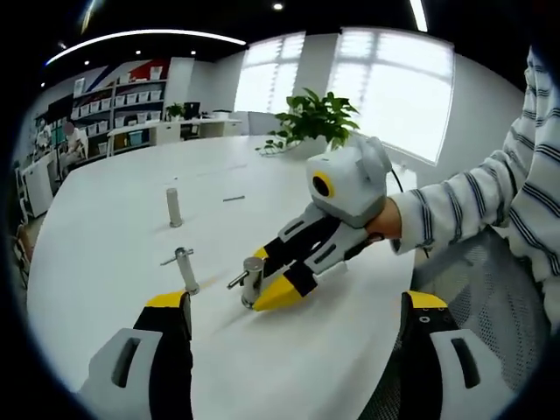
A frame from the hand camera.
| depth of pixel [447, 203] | 7 in |
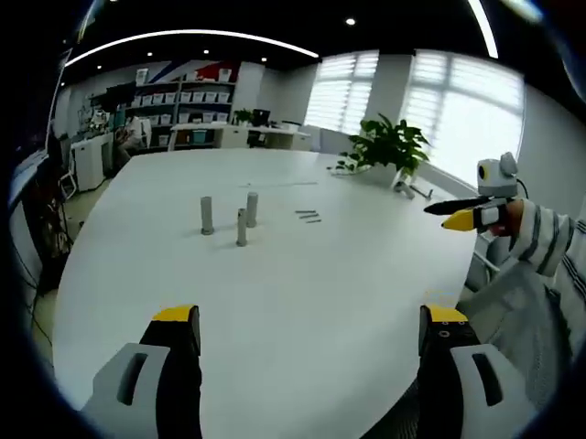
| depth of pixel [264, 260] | 11 in |
